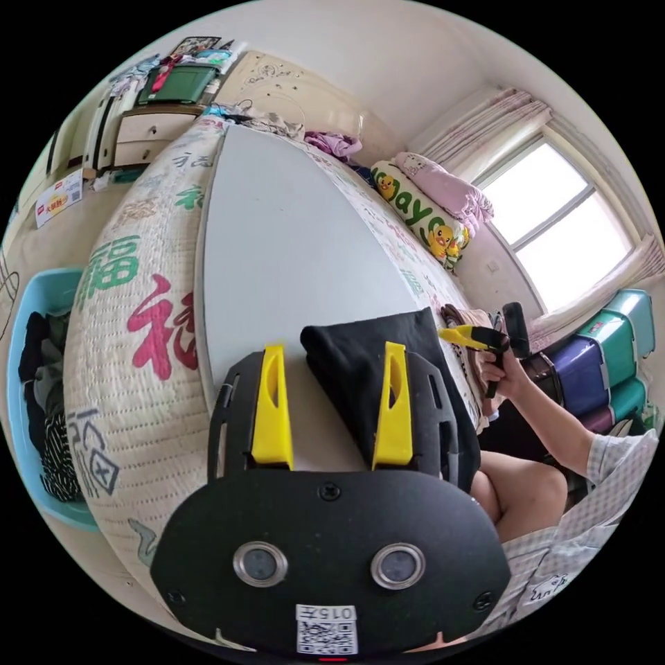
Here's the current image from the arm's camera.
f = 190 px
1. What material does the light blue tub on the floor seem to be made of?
plastic
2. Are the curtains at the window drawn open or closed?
drawn open
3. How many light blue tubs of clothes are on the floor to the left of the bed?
one
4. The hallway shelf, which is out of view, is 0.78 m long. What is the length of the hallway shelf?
0.78 m
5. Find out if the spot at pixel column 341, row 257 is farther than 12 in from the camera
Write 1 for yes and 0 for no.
1
